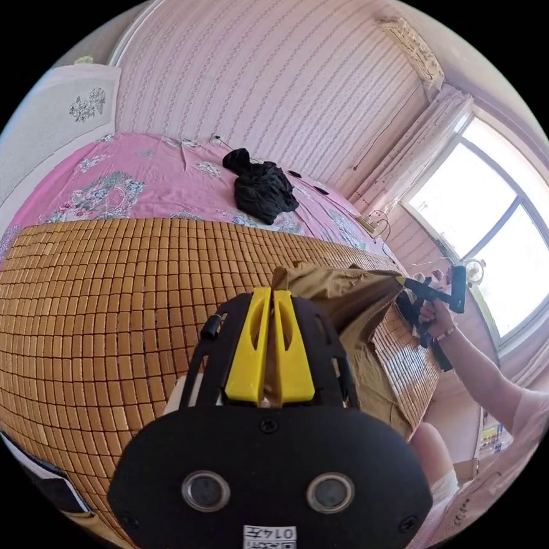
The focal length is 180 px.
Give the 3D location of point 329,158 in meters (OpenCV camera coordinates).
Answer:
(0.523, -1.126, 1.451)

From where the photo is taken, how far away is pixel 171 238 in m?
0.388

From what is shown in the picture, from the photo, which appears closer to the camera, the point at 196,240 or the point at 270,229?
the point at 196,240

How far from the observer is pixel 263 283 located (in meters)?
0.434

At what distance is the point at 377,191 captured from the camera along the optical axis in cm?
159.0

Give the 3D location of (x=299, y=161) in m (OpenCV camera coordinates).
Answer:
(0.224, -1.039, 1.419)

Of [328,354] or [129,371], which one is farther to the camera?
[129,371]

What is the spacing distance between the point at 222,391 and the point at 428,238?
1.986 meters

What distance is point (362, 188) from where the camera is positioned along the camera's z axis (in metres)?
1.738

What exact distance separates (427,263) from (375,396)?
1.577m

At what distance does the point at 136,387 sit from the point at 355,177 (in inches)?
88.65

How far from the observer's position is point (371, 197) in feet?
5.436

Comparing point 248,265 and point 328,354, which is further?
point 248,265

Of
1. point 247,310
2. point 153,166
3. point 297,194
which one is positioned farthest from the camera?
point 297,194

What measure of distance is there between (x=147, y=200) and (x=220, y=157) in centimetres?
65.6

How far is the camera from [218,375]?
0.203ft

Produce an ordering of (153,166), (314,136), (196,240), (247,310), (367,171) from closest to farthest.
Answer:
1. (247,310)
2. (196,240)
3. (153,166)
4. (314,136)
5. (367,171)

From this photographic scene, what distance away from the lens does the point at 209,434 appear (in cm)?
3.8

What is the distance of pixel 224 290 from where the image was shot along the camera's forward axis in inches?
14.54

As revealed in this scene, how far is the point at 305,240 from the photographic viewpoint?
2.208 ft

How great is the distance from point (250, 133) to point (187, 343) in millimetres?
1494

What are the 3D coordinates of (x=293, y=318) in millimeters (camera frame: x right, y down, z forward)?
(10, 24, 93)

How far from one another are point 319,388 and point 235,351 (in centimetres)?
4.0
